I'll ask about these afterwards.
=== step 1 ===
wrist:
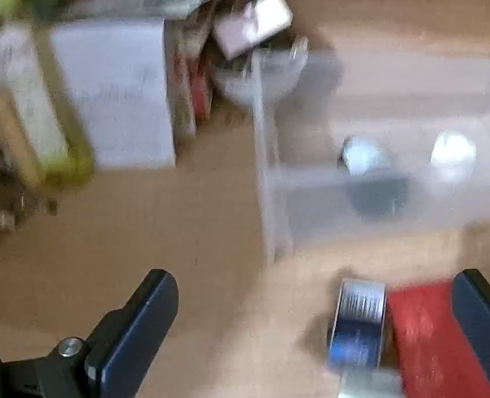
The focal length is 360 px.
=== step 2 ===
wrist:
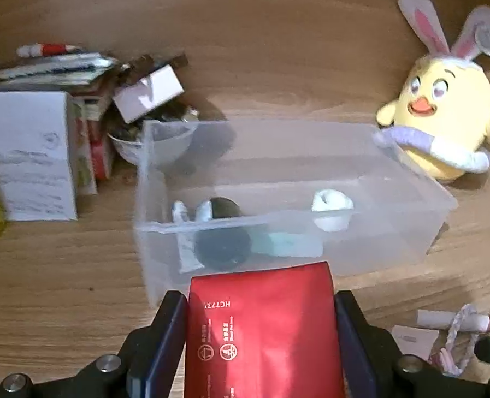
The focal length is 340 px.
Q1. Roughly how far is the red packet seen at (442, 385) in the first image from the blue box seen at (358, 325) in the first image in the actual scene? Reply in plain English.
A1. The red packet seen at (442, 385) in the first image and the blue box seen at (358, 325) in the first image sit about 58mm from each other.

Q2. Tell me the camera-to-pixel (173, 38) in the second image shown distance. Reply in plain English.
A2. Pixel (173, 38) in the second image shown sits 374mm from the camera.

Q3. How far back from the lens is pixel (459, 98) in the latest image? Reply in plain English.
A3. From the lens, pixel (459, 98) in the latest image is about 344mm away.

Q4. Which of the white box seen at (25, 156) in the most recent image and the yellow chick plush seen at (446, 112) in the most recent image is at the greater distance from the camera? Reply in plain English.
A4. Of the two, the white box seen at (25, 156) in the most recent image and the yellow chick plush seen at (446, 112) in the most recent image, the farther is the yellow chick plush.

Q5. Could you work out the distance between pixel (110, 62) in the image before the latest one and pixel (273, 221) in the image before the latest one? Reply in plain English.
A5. Straight-line distance, pixel (110, 62) in the image before the latest one to pixel (273, 221) in the image before the latest one: 180mm.

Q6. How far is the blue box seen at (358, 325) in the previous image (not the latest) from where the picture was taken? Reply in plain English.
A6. From where the picture was taken, the blue box seen at (358, 325) in the previous image (not the latest) is about 179mm away.

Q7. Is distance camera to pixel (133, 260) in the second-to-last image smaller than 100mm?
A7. no

